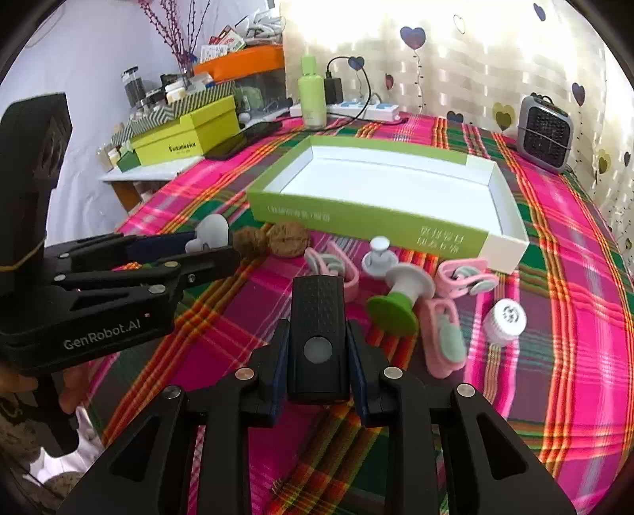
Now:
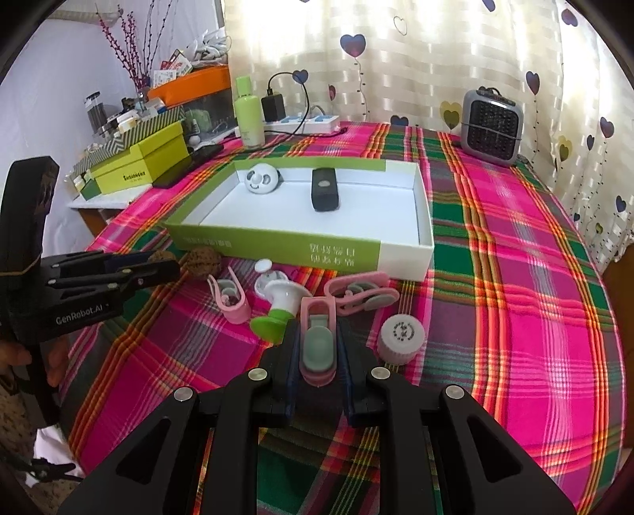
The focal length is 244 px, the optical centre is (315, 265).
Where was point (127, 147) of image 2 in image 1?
[177, 116]
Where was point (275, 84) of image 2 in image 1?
[332, 69]
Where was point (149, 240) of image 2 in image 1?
[212, 210]
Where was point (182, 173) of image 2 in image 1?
[237, 147]
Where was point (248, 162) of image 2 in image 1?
[321, 138]
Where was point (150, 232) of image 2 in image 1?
[212, 202]
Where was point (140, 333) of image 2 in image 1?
[213, 311]
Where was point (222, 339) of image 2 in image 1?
hidden
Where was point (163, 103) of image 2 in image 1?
[211, 78]
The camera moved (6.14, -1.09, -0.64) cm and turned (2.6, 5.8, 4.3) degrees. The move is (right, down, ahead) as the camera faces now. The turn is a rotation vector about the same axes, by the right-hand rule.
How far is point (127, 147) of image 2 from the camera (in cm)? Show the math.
In image 1: (177, 116)
Lens distortion: too large to triangulate
Estimated depth ≈ 34.5 cm
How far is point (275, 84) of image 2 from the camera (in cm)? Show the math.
In image 1: (332, 69)
Lens distortion: too large to triangulate
Estimated depth ≈ 54.8 cm
